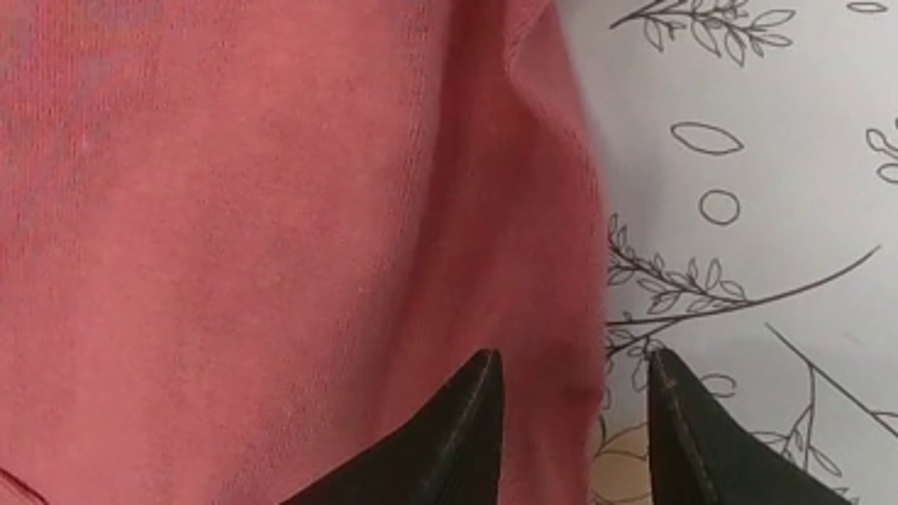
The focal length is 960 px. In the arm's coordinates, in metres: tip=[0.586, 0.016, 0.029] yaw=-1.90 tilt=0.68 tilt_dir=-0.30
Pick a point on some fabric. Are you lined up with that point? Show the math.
Fabric: at (193, 128)
Going straight down, the gripper lands at: (574, 358)
Gap right in the image: about -0.057 m
Gap up in the image: about 0.038 m
Image right, in the arm's axes = (cos(yaw), sin(yaw)) = (cos(-1.90), sin(-1.90)) = (-0.323, -0.946)
Image up, in the arm's axes = (-sin(yaw), cos(yaw)) = (0.946, -0.323)
Move = gap right * image right + gap up * image up = -0.057 * (-0.323, -0.946) + 0.038 * (0.946, -0.323) = (0.054, 0.042) m
New position = tip + move = (0.586, 0.016) + (0.054, 0.042) = (0.640, 0.058) m
Length of the move = sqrt(0.054^2 + 0.042^2) = 0.068 m
Lined up (within 0.02 m)? 0.068 >= 0.02, so no
